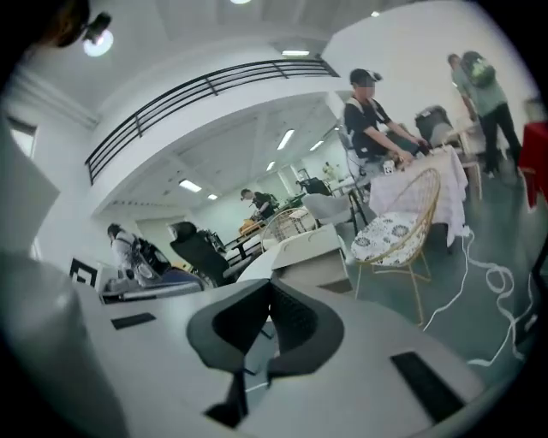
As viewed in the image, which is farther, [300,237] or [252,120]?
[252,120]

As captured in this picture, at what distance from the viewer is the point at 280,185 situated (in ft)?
18.317

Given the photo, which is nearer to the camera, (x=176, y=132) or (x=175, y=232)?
(x=175, y=232)

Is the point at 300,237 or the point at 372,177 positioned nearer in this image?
the point at 300,237

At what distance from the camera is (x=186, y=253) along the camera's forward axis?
0.867 m

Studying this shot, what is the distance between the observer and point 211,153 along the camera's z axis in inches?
111.57

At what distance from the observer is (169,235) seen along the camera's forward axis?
3783 millimetres

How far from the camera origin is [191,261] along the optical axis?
0.863m

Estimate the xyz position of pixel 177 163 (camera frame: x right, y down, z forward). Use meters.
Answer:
(-1.943, -1.066, 2.209)

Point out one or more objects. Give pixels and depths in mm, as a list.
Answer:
- box (311, 245): 425 mm

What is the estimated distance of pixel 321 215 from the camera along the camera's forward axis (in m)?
1.197

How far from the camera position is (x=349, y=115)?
3.164 ft

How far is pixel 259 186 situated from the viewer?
534.5 centimetres

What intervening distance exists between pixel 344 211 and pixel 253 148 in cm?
360.9

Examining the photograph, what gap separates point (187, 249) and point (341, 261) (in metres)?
1.063

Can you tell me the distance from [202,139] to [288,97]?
5.988 ft

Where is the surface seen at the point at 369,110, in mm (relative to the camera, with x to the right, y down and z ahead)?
(940, -1017, 866)

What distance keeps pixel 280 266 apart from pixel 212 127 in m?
2.223
